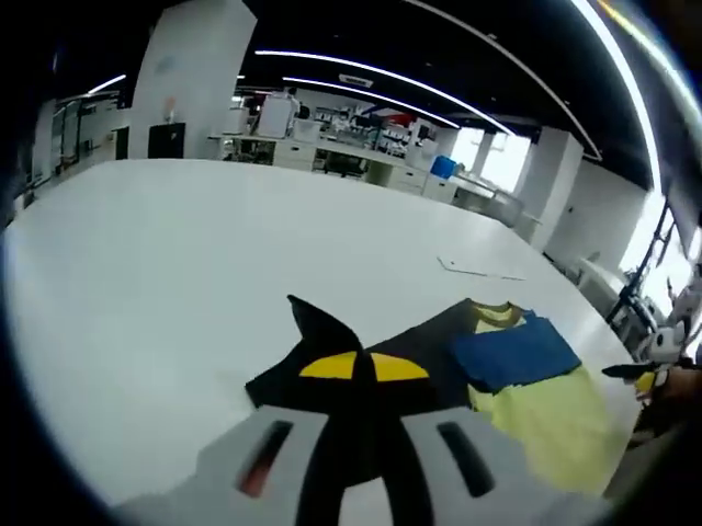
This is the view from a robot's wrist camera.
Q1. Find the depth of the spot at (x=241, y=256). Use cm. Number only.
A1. 31.9

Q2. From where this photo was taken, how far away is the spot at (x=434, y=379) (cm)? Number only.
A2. 21.7

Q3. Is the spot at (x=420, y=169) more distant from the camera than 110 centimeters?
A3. yes

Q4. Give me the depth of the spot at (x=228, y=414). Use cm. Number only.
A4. 13.3

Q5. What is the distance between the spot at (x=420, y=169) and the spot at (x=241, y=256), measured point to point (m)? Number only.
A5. 2.440

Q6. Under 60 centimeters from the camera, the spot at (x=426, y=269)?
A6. yes

